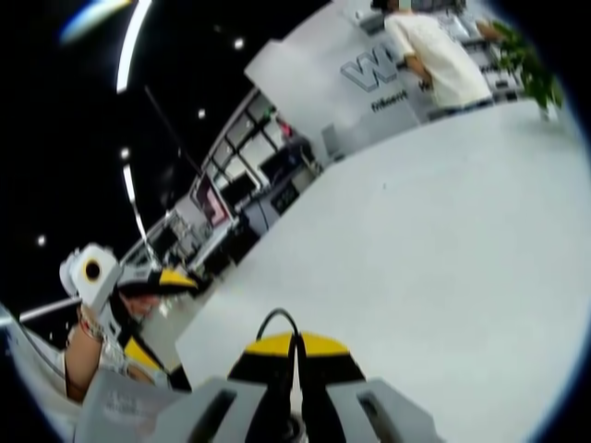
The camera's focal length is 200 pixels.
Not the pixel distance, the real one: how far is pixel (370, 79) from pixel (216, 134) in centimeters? 317 cm
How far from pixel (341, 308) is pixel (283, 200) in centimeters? 210 cm
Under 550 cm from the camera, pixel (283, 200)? Yes
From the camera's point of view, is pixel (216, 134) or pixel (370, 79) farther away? Pixel (216, 134)
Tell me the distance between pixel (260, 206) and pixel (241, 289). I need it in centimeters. 171 cm
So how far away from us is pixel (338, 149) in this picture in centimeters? 213 cm
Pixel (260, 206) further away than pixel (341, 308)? Yes
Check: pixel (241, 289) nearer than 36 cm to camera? No
